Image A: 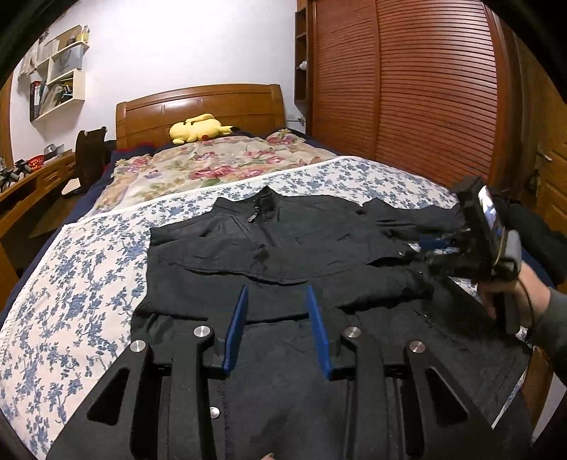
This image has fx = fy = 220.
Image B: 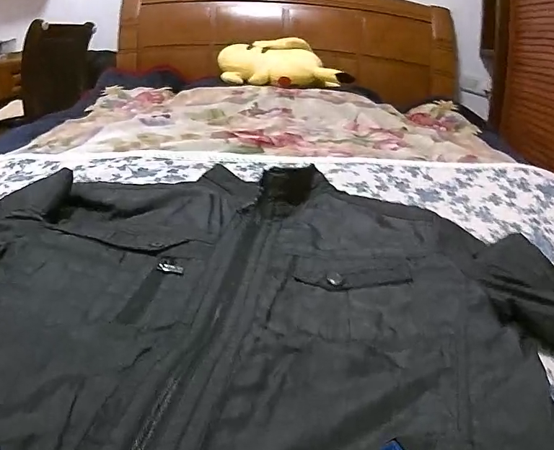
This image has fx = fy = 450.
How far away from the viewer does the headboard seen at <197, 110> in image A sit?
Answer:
53.2 inches.
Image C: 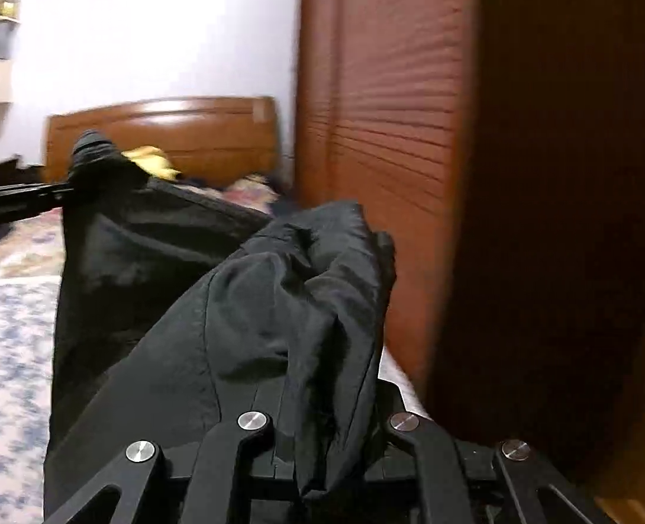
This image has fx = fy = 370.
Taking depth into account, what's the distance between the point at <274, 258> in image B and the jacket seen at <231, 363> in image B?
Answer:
6.5 inches.
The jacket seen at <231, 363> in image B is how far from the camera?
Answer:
10.8 inches.
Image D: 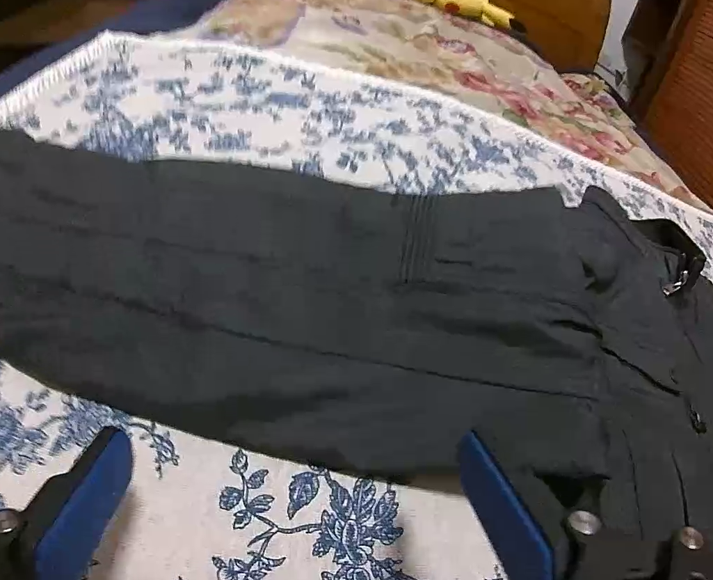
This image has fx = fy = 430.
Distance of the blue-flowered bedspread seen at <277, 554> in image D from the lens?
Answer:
4.3 inches.
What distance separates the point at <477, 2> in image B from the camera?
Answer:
63.0 inches.
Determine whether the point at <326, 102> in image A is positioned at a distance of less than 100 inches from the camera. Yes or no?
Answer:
Yes.
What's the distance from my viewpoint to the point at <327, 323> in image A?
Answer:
3.4 inches.
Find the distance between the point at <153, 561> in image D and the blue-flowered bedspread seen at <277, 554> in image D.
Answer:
1.5 inches.
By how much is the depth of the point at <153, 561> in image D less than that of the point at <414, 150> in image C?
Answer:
18.5 inches.
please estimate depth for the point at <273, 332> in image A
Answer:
9.1 inches.
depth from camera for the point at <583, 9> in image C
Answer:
13.6 inches.
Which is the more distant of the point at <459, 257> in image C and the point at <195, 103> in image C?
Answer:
The point at <195, 103> in image C.
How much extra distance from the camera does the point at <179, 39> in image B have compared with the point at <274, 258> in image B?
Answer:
49.4 inches.
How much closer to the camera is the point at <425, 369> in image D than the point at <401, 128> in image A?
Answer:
24.4 inches.
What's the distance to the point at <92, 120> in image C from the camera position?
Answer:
65.3 inches.
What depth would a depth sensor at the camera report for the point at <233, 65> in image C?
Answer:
70.0 inches.
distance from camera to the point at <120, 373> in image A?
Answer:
2.0 inches.
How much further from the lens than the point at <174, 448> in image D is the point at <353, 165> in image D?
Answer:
6.1 inches.
